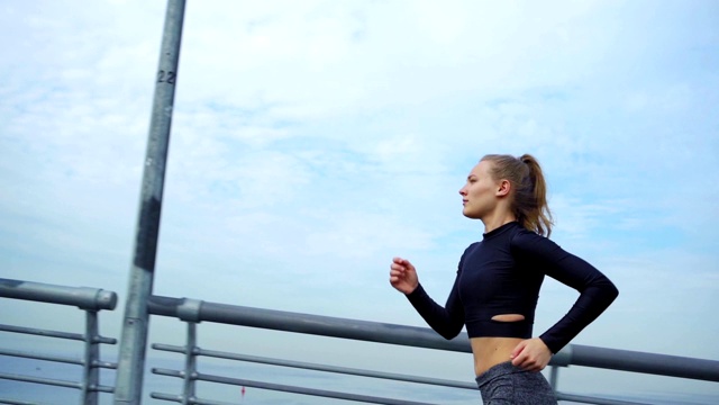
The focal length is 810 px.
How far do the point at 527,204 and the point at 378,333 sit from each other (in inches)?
53.3

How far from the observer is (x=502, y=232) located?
3.26 metres

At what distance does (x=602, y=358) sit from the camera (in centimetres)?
427

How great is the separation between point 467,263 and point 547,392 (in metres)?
0.61

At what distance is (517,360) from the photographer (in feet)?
9.51

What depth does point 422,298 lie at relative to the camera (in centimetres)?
363

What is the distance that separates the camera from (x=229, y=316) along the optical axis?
14.8 ft

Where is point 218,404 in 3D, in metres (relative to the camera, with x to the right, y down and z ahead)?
(-0.79, 1.14, 4.59)

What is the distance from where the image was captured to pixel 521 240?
309cm

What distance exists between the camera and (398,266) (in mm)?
3592

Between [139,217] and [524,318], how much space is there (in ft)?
7.95

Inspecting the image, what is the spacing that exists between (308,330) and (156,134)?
1424 mm

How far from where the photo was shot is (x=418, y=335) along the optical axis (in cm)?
432

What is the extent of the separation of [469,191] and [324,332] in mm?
1407

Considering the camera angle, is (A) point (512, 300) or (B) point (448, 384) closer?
(A) point (512, 300)

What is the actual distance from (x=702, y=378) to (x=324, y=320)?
2.06 metres

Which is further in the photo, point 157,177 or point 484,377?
point 157,177

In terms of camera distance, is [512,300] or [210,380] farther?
[210,380]

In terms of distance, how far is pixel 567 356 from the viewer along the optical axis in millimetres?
4285

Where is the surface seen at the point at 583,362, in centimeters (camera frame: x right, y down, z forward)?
(119, 85, 431)

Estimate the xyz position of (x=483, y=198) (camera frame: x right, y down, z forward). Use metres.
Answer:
(0.51, -0.02, 3.35)
